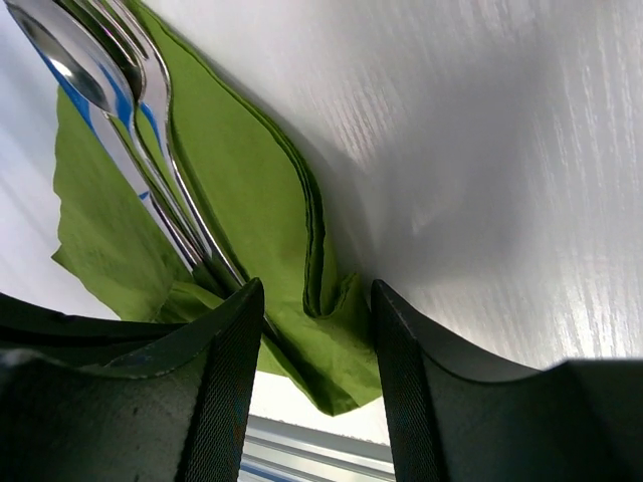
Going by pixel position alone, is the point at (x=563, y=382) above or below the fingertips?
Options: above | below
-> below
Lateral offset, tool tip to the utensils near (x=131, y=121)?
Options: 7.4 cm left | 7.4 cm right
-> 7.4 cm left
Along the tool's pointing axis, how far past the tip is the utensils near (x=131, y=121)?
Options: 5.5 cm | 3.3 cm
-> 5.5 cm
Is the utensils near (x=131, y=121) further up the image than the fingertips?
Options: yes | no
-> yes
